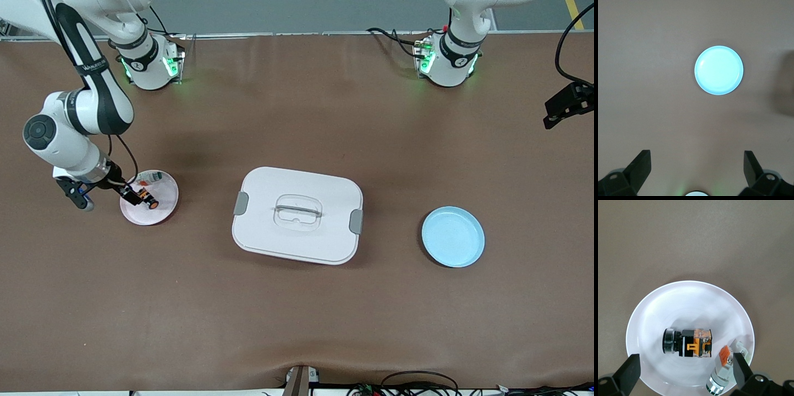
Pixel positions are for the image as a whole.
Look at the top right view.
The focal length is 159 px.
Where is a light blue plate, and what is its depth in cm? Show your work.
Position in the image: (719, 70)
Opposite edges: (719, 45), (719, 95)
Apparent span = 95 - 45 = 50 px
True span ≈ 18.5 cm
Distance from the camera = focal length · true span / apparent span = 159 · 18.5 / 50 = 58.8 cm
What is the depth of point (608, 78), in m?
0.64
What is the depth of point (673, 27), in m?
0.60
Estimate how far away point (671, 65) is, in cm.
62.5
